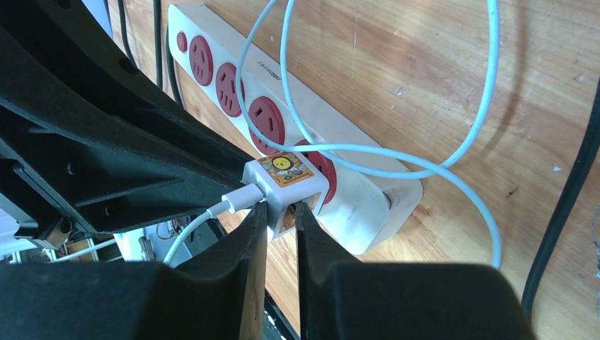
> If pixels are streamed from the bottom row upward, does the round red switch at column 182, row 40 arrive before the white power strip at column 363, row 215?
no
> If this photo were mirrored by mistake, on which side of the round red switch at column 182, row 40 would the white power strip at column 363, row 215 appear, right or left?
left
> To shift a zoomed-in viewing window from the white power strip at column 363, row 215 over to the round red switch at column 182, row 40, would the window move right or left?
left
